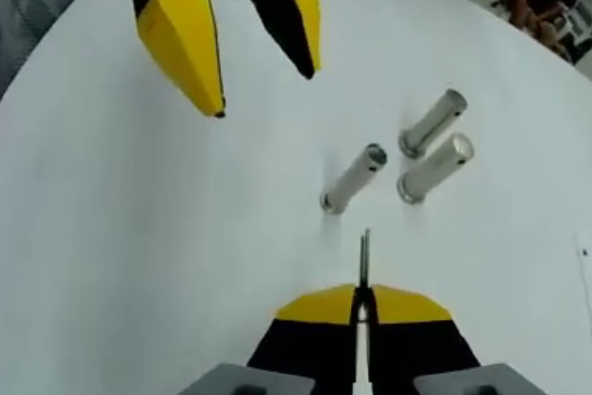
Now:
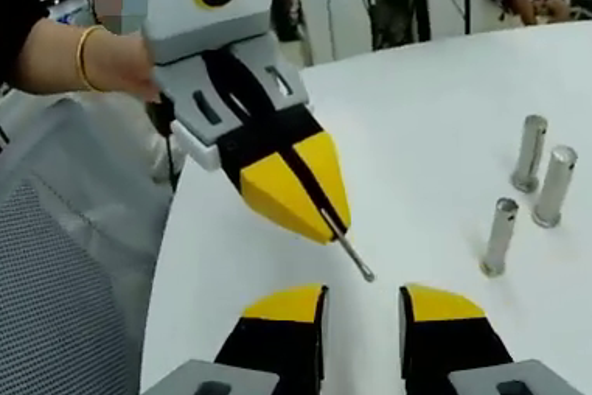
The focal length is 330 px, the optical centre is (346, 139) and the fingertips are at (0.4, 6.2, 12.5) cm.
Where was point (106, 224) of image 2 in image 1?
out of view
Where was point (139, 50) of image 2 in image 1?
out of view
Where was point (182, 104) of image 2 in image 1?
out of view
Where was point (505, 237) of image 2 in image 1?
[359, 183]
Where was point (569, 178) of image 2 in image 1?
[454, 170]
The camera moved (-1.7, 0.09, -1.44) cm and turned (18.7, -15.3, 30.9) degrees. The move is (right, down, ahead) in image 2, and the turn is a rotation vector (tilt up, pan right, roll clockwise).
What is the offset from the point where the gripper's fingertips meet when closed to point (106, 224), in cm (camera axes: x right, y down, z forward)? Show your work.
Match in image 1: out of view, so can't triangulate
Depth by eye: about 24.8 cm
Right of the camera: about -23.2 cm
Down from the camera: about 8.2 cm
Offset = (right, down, depth) - fingertips = (-23.2, 8.2, 24.8) - (0.4, 6.2, 12.5) = (-23.6, 2.0, 12.3) cm
Between the fingers? no
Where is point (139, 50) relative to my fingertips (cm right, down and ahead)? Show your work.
Match in image 1: out of view, so can't triangulate
Depth by eye: about 19.5 cm
Right of the camera: about -14.8 cm
Down from the camera: about -6.4 cm
Offset = (right, down, depth) - fingertips = (-14.8, -6.4, 19.5) - (0.4, 6.2, 12.5) = (-15.2, -12.6, 7.0) cm
Between the fingers? no
